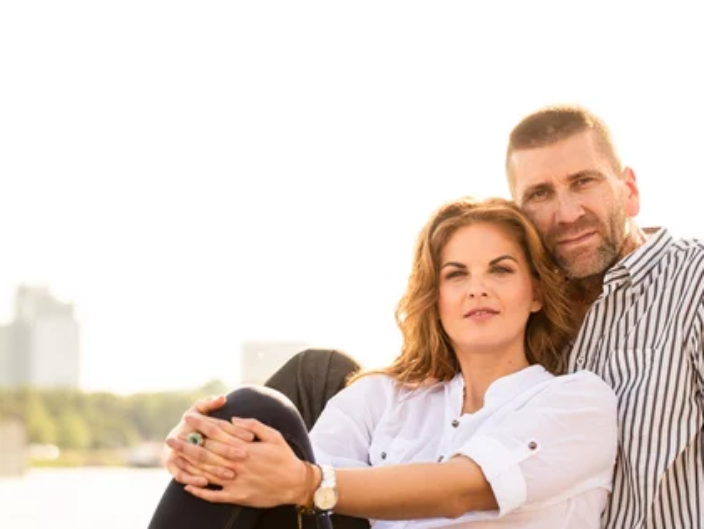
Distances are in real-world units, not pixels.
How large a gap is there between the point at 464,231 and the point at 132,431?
59.9 m

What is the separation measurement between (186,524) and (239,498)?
0.13 meters

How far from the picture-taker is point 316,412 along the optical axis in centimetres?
368

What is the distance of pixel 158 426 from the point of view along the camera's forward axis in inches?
2450

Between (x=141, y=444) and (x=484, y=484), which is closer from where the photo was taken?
(x=484, y=484)

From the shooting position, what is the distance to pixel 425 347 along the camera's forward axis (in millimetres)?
3162

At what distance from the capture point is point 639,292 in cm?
305

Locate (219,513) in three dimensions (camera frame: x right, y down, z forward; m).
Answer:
(-0.27, 0.50, 2.54)

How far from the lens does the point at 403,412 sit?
10.3ft

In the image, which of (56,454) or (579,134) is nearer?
(579,134)

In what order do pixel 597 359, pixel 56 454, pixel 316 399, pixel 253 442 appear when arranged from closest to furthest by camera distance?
pixel 253 442
pixel 597 359
pixel 316 399
pixel 56 454

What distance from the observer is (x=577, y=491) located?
271 cm

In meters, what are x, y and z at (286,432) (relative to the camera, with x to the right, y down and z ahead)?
(-0.14, 0.35, 2.62)

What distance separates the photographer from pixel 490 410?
2.88 metres

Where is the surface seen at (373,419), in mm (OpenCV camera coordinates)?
(55, 391, 3179)

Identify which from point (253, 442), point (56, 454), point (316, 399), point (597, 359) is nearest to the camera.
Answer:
point (253, 442)

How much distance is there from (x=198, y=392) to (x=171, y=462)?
63851mm

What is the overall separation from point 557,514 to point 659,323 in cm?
54

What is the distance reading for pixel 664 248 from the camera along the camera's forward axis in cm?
309

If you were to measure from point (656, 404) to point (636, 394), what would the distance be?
5 centimetres

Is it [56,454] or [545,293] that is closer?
[545,293]

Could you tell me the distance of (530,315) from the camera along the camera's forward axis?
3.13 m

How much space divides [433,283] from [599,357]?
436mm
